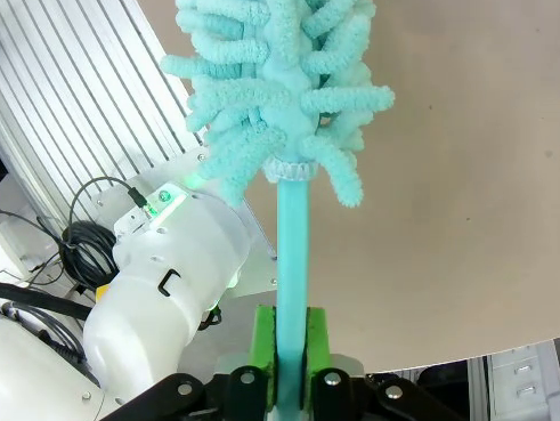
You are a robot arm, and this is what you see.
Input: I'm trying to tell which is farther from the camera, point (136, 65) or point (456, 13).
Output: The more distant is point (136, 65).
Input: point (510, 181) further from lens than point (282, 18)
Output: yes
Input: So how far away from us is point (330, 314) in this picture, in inches?
Output: About 17.2 inches.
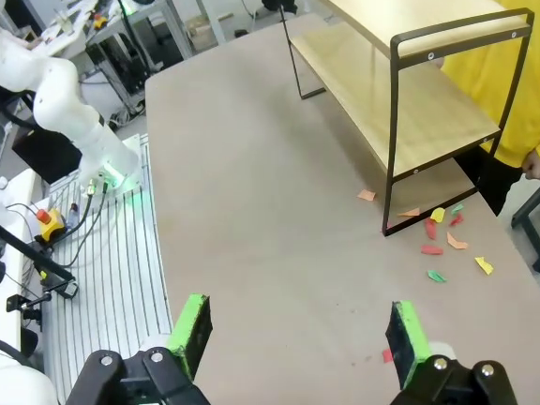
Input: I'm trying to tell which is farther from the camera, point (29, 176) or point (357, 285).
Output: The more distant is point (29, 176).
Input: point (171, 208) further from lens than point (12, 214)
Output: no
Input: So how far away from us is point (22, 288) in this picture, in inches?
Output: About 35.6 inches.
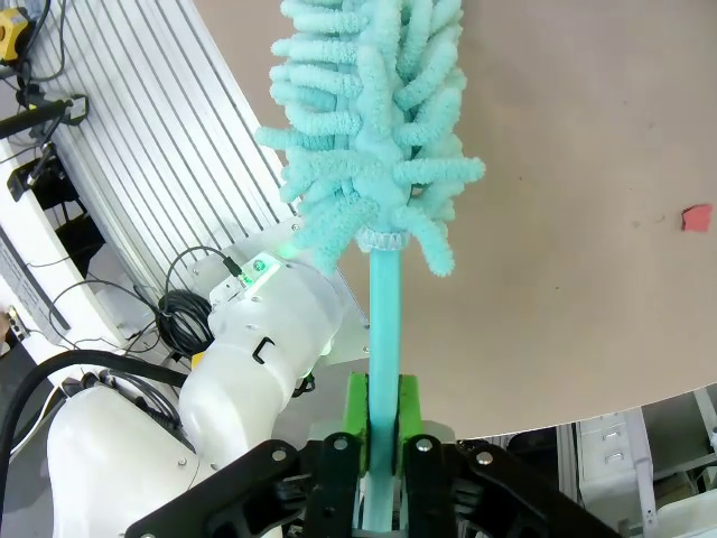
Input: I'm trying to tell which is farther from the camera, point (298, 473) or point (582, 103).
Output: The more distant is point (582, 103).
Input: point (670, 135) further from lens than point (28, 287)
Output: no
Input: So how far away from us is point (333, 105) in this picture, in inches?
Output: About 4.7 inches.
